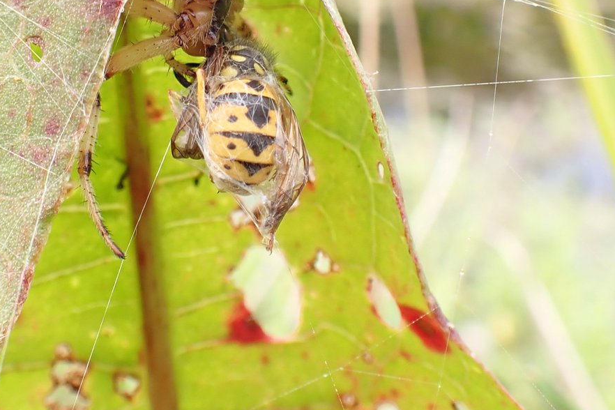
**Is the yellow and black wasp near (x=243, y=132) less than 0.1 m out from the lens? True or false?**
true

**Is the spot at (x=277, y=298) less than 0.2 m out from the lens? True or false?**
true

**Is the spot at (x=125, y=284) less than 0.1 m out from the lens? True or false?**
true

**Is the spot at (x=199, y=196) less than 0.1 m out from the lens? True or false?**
true

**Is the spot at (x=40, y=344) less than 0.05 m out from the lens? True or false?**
false

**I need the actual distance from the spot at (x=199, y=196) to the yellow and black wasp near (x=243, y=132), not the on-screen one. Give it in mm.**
10 mm

